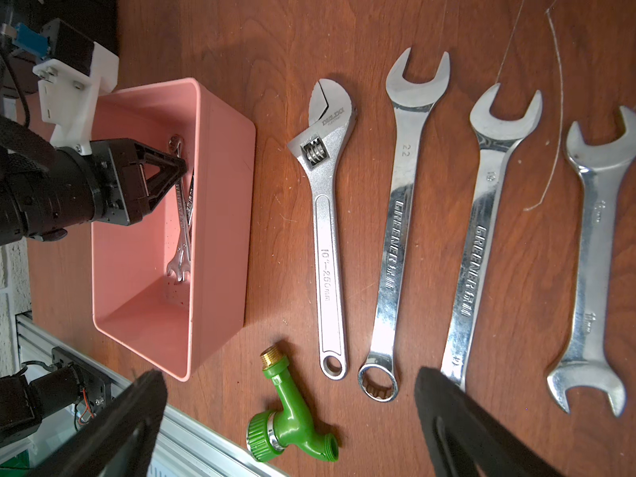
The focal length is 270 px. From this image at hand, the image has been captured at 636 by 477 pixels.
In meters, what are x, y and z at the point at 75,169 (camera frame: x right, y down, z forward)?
(-0.202, -0.053, 0.204)

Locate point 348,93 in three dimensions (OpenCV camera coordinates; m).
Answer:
(0.023, -0.107, 0.214)

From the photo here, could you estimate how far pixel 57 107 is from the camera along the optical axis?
0.651 feet

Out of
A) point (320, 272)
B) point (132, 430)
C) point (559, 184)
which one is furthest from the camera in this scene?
point (320, 272)

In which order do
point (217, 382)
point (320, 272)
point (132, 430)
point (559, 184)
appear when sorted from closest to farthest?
1. point (132, 430)
2. point (559, 184)
3. point (320, 272)
4. point (217, 382)

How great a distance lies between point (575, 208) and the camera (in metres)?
0.176

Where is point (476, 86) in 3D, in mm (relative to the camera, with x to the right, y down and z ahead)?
(105, -96, 189)

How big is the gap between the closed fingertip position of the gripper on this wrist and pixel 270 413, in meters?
0.210

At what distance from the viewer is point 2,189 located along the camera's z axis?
16.7 centimetres

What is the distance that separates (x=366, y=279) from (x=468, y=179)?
101 millimetres

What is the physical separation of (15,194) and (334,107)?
24.5 centimetres

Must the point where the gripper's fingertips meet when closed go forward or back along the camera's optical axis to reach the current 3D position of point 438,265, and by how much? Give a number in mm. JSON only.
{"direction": "forward", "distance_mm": 113}

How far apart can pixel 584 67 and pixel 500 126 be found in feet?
0.157

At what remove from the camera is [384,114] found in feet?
0.701

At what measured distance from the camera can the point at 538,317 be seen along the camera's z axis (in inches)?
7.41

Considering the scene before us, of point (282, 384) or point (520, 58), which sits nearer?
point (520, 58)

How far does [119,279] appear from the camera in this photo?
0.918 ft

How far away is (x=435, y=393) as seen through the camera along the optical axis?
9.5 centimetres

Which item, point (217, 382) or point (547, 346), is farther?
point (217, 382)

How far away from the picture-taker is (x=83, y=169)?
0.207 meters

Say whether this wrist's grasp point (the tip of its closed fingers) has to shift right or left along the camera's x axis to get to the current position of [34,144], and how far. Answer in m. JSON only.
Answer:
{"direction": "left", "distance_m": 0.164}

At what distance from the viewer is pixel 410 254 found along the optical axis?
21.6 centimetres

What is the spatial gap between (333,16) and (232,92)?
117 mm

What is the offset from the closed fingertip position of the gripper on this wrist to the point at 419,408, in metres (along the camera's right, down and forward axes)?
(0.046, 0.011, 0.011)

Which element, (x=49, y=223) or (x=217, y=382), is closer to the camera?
(x=49, y=223)

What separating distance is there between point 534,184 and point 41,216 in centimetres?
34.7

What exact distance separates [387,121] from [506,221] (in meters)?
0.106
